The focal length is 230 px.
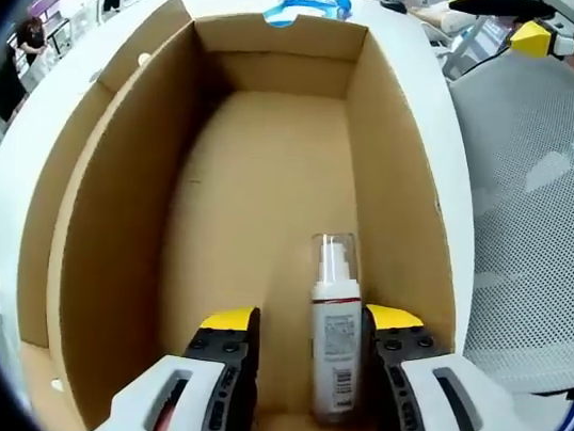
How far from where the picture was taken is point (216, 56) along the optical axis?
0.159m

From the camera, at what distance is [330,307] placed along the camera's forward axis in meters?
0.106

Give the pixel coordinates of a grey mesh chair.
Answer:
[561,222]

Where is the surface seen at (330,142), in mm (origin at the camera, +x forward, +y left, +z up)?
(189, -37, 65)

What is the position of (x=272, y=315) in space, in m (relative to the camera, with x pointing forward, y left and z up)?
(0.139, 0.011, -0.066)

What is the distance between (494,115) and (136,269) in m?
0.424

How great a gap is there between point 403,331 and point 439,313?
1.6 centimetres

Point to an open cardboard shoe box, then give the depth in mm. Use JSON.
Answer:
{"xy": [124, 222], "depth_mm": 111}

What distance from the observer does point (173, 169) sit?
0.166 metres

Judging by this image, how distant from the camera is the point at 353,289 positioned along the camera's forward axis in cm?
10.9

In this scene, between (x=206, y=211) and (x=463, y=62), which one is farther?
(x=463, y=62)

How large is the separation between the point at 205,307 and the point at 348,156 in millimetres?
165

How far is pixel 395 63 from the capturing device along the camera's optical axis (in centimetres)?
26.1

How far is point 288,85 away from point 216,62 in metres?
0.076

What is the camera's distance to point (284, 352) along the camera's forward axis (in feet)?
0.428

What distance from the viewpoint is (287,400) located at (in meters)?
0.117

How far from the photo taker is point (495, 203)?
0.177m

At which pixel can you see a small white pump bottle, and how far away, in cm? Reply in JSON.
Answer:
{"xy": [335, 329], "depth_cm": 10.2}

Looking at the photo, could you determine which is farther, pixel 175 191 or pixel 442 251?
pixel 175 191

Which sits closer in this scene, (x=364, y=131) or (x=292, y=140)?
(x=364, y=131)
